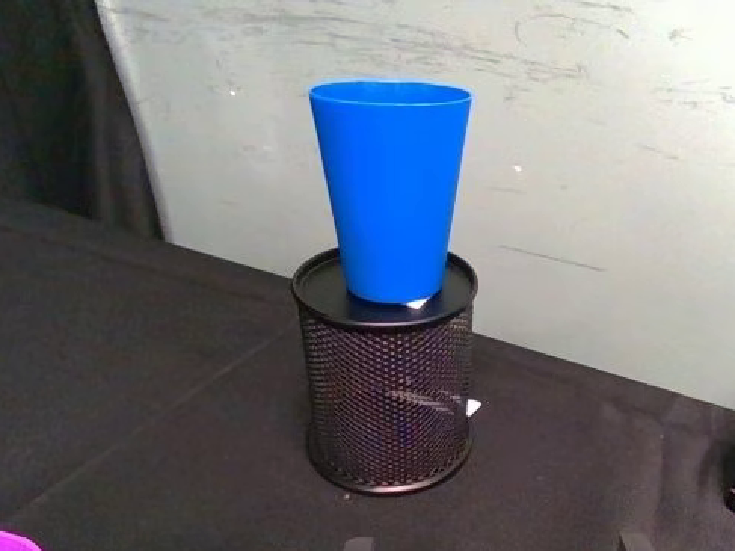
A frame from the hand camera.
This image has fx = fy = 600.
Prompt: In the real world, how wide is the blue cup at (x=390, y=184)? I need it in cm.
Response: 5.1 centimetres

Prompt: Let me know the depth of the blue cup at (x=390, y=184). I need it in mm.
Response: 219 millimetres

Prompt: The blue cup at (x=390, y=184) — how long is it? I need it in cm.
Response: 9.6 centimetres

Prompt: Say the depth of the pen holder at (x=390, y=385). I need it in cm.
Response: 25.3 centimetres

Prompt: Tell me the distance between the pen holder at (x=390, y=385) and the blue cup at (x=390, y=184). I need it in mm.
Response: 83 millimetres

